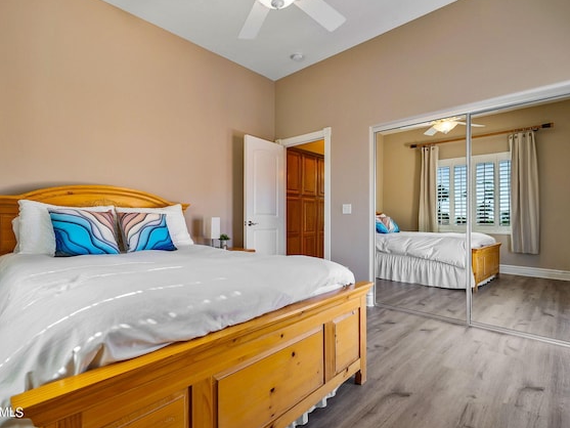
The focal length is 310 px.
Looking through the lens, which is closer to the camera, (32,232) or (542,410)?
(542,410)

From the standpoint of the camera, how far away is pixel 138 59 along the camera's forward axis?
10.3 feet

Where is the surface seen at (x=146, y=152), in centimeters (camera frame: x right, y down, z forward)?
(-144, -64, 318)

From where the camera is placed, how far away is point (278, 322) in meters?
1.29

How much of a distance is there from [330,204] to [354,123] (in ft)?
3.29

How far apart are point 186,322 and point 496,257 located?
2973 mm

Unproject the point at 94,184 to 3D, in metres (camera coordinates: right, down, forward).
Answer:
(-1.75, -0.27, 2.80)

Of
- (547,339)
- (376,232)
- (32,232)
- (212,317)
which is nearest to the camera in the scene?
(212,317)

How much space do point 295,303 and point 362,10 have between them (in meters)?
2.96

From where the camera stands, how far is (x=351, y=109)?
146 inches

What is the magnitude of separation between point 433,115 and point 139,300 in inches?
125

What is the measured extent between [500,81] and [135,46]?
135 inches

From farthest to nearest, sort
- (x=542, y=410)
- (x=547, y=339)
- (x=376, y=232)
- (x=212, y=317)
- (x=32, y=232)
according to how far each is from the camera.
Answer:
1. (x=376, y=232)
2. (x=547, y=339)
3. (x=32, y=232)
4. (x=542, y=410)
5. (x=212, y=317)

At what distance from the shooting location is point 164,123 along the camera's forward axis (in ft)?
10.9

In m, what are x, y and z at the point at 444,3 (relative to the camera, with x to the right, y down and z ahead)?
(1.51, -2.00, 2.98)

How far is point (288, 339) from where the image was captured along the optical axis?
1.36 m

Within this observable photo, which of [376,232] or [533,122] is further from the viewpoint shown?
[376,232]

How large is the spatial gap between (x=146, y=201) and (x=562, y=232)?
3723 mm

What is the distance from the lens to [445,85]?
9.88ft

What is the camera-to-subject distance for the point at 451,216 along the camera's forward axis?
313cm

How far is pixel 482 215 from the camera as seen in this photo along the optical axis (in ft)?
9.66

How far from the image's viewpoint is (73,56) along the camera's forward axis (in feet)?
8.87

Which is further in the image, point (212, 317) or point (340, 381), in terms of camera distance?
point (340, 381)
